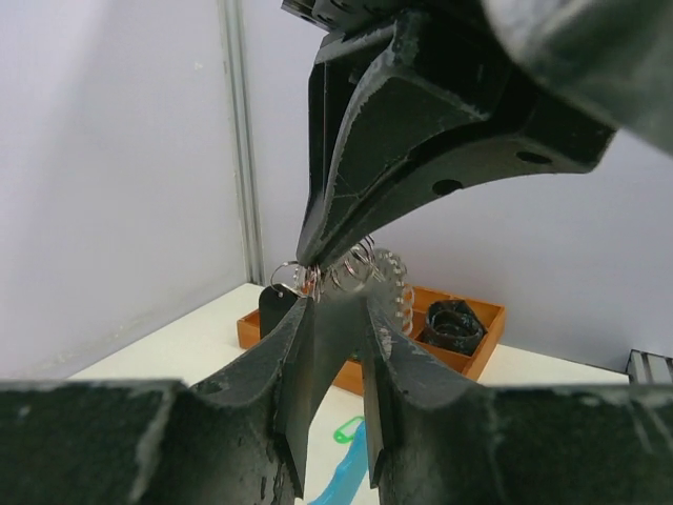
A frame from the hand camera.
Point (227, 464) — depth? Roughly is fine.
5cm from the camera.
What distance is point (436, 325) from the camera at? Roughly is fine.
61cm.
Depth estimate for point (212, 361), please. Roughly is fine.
About 62cm.
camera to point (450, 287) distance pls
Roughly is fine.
I'd estimate 74cm.
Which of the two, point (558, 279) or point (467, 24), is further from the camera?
Point (558, 279), by depth.
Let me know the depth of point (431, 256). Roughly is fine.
The camera is 73cm from point (431, 256).
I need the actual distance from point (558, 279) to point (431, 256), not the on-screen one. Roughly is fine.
Roughly 21cm.
